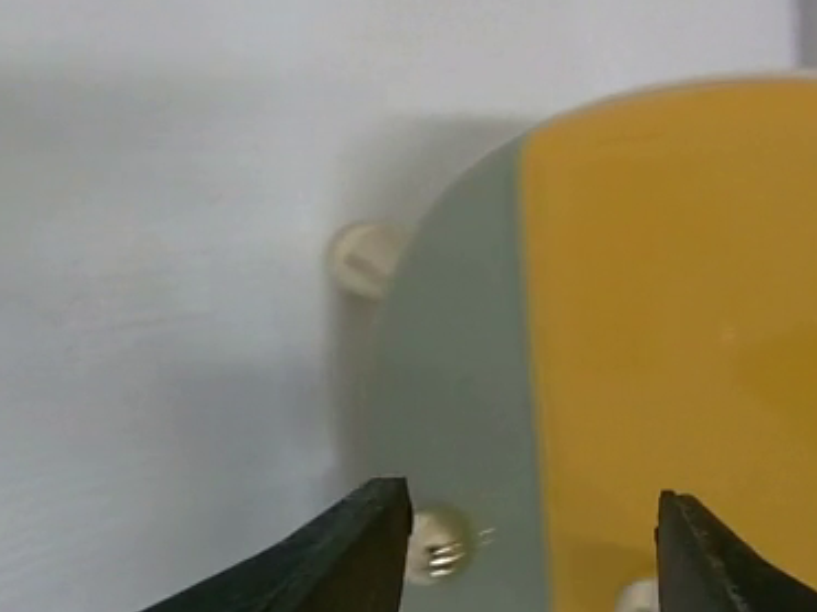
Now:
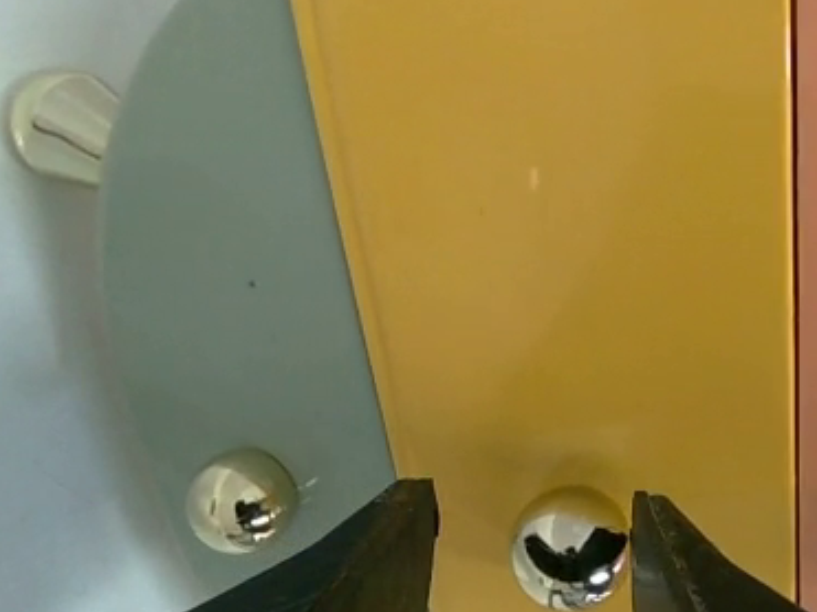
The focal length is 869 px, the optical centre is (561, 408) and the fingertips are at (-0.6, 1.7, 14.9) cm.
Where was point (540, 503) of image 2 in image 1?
[642, 570]
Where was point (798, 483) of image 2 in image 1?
out of view
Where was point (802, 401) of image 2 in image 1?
out of view
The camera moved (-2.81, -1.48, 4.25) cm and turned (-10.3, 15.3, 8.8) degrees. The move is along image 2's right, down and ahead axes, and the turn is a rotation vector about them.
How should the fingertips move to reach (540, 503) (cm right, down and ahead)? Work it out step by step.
Match in image 1: (642, 570)
Lens distortion: small
Corrected for the turn = (642, 570) rotated by (10.3, -15.3, -8.8) degrees = (421, 416)
Parallax in x = 421 - 540 = -119 px
Pixels from centre = 421 - 561 = -140 px
Depth = (focal length * move right - pixels from centre * move ahead) / parallax = (869 * (-2.81) - (-140) * 4.25) / (-119) = (-2441.89 - (-595)) / (-119) = -1846.89 / (-119) = 15.5 cm
Right of the camera = (x - centre x) * depth / focal length = (540 - 561) * 15.5 / 869 = -0.4 cm
Down from the camera = (y - centre y) * depth / focal length = (503 - 408) * 15.5 / 869 = 1.7 cm
Offset = (right, down, depth) - fingertips = (-0.4, 1.7, 15.5) - (-0.6, 1.7, 14.9) = (0.2, 0.0, 0.6) cm
If I closed now, would that point be between the fingertips? yes
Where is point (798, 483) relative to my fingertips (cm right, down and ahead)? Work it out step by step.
Match in image 1: out of view, so can't triangulate
Depth by eye: about 14.4 cm
Right of the camera = (x - centre x) * depth / focal length = (798 - 561) * 14.4 / 869 = 3.9 cm
Down from the camera = (y - centre y) * depth / focal length = (483 - 408) * 14.4 / 869 = 1.2 cm
Offset = (right, down, depth) - fingertips = (3.9, 1.2, 14.4) - (-0.6, 1.7, 14.9) = (4.5, -0.5, -0.5) cm
If I closed now, would that point be between the fingertips? maybe
